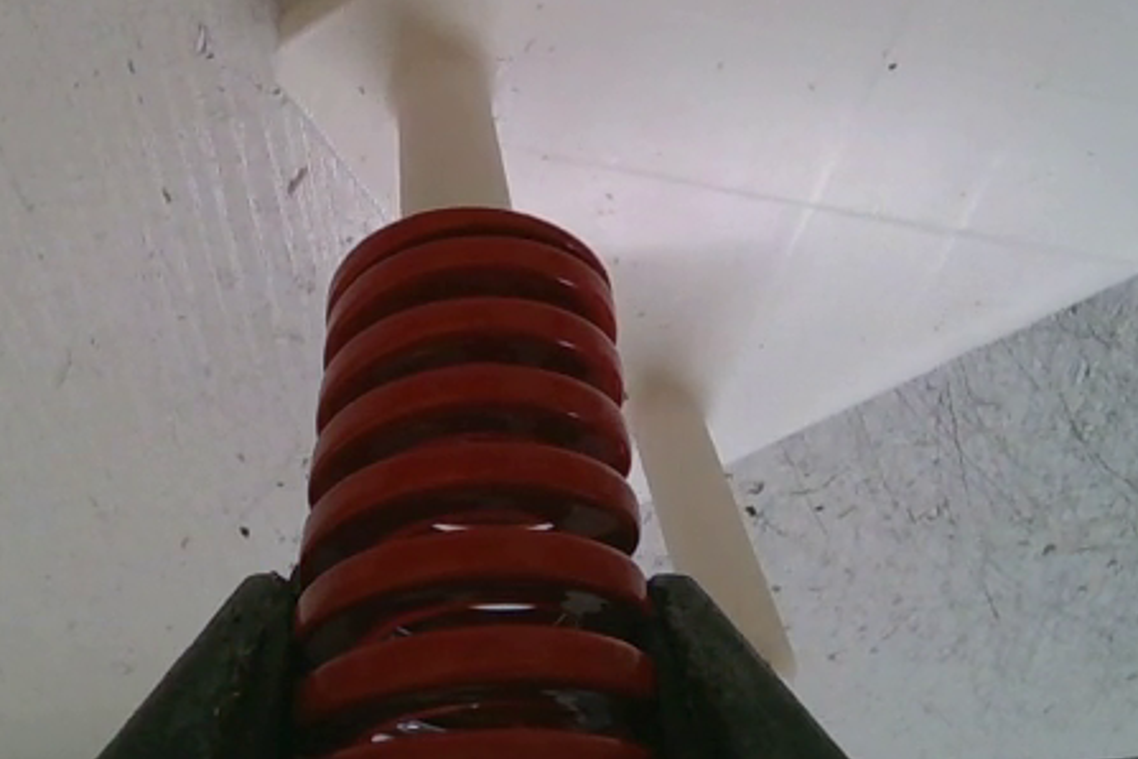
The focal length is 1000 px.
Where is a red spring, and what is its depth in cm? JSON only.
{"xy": [472, 704], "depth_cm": 7.2}
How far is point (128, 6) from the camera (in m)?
0.15
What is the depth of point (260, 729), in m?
0.07
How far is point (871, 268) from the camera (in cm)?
17.6
